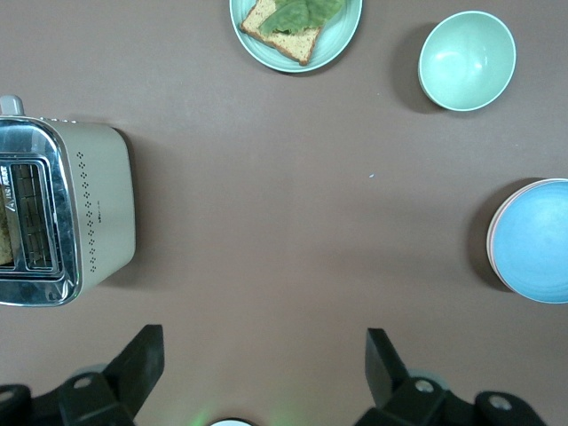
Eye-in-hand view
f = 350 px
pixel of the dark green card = Not in frame
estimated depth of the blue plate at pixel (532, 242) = 57.2 cm
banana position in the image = No banana visible
